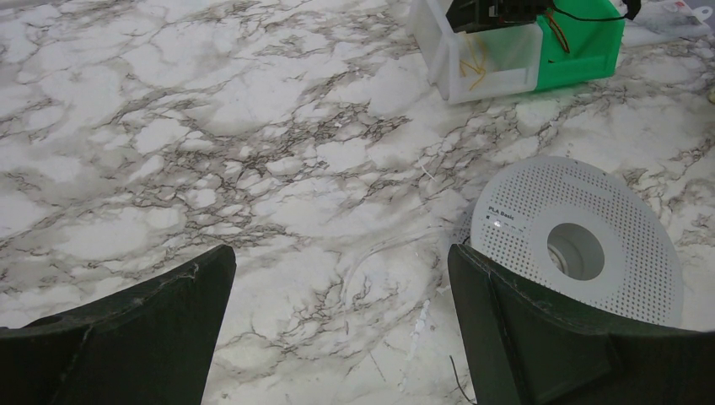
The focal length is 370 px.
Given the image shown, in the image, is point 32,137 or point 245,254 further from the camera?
point 32,137

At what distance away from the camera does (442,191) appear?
41.7 cm

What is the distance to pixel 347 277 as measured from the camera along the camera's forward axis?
0.37 metres

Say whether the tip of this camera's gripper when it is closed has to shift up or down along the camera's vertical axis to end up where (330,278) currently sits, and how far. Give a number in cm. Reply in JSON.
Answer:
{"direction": "down", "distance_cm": 5.2}

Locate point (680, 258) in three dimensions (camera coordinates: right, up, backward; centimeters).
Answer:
(36.6, -5.9, -41.3)

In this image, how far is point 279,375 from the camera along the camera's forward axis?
324mm

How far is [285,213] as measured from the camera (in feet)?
1.27

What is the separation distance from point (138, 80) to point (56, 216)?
0.598 feet

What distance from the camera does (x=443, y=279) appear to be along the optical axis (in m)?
0.38

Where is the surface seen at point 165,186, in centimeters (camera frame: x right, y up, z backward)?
(-20.7, 2.2, -38.5)

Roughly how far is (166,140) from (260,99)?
11.7 cm

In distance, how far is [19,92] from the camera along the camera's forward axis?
41.3 cm

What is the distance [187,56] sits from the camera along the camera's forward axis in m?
0.46

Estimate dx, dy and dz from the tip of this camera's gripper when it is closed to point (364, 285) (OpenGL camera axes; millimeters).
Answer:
(11, -60, -215)

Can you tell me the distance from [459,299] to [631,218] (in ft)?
1.02

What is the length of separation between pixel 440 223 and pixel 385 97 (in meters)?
0.18

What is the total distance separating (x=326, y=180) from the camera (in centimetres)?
40.7

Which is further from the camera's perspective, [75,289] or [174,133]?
[174,133]

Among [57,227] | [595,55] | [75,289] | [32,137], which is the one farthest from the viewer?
[595,55]

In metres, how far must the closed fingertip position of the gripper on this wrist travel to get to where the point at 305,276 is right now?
0.22

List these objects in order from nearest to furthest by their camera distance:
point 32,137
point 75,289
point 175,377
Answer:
point 175,377, point 75,289, point 32,137

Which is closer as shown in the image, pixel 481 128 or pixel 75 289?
pixel 75 289

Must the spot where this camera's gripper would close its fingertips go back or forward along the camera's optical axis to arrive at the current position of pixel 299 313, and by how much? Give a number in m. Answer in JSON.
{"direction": "forward", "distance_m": 0.198}

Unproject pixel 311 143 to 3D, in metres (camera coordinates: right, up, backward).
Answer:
(-0.057, 0.074, -0.425)

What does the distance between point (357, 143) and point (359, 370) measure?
0.25 meters

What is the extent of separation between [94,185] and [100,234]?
0.190 feet

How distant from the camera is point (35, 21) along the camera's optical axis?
458 mm
